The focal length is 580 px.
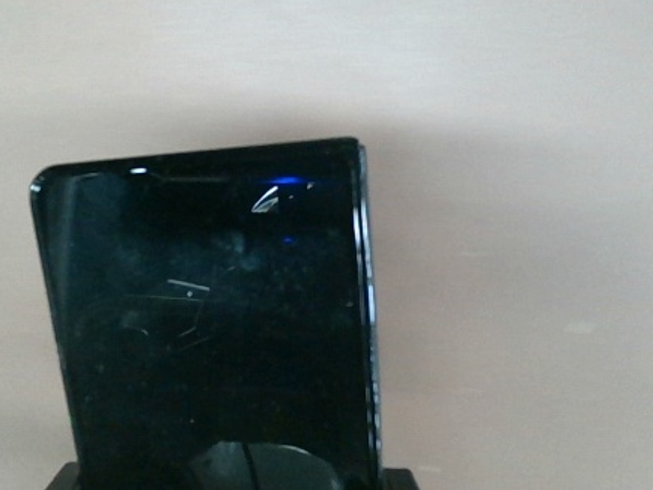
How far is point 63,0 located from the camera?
224 millimetres

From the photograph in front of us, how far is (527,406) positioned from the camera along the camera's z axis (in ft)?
0.870

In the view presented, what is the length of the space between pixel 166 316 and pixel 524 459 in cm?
21.6

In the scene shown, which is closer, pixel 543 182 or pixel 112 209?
pixel 112 209

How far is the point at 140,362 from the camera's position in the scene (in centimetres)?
12.0

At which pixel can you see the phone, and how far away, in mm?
(211, 320), 117 mm

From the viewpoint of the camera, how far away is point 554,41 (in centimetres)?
22.9

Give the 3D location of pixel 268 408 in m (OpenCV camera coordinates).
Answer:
(-0.012, 0.034, 0.120)

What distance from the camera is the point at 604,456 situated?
27.1 cm

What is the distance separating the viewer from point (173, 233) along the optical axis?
11.4cm

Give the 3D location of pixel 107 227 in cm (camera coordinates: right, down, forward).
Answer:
(-4.4, -0.3, 11.4)

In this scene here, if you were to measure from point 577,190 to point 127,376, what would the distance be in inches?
7.63

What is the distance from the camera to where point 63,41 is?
0.747 ft

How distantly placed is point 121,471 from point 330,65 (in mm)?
167

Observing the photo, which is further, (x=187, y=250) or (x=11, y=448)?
(x=11, y=448)

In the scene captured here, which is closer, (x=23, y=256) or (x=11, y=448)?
(x=23, y=256)

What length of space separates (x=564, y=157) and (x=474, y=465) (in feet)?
0.472

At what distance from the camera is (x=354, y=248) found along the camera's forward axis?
0.113 metres
